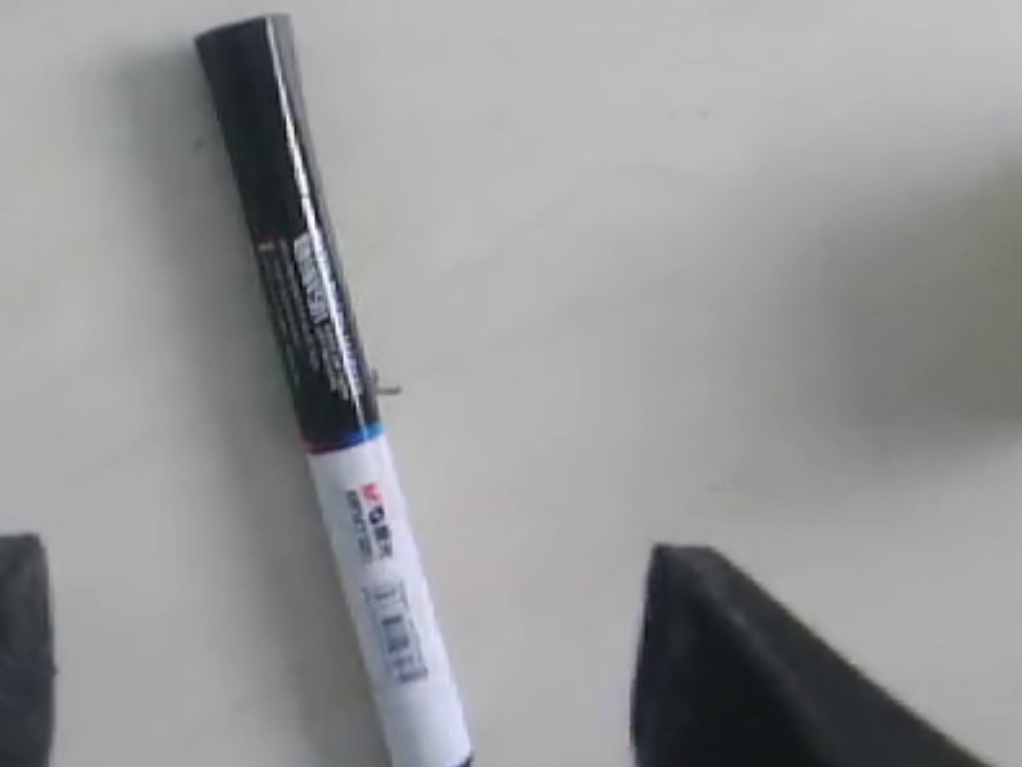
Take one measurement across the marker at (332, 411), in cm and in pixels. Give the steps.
True span ~ 1.4 cm
Edge pixels: (299, 420), (374, 401)
Span in pixels = sqrt((374 - 299)**2 + (420 - 401)**2) = 77 px
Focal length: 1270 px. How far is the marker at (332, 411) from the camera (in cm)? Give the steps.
Distance = focal length * true span / span in pixels = 1270 * 1.4 / 77 = 23.1 cm
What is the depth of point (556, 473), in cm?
24.4
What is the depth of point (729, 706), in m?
0.100
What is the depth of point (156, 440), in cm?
23.3
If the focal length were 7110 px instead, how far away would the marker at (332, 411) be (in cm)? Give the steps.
Distance = focal length * true span / span in pixels = 7110 * 1.4 / 77 = 129.3 cm
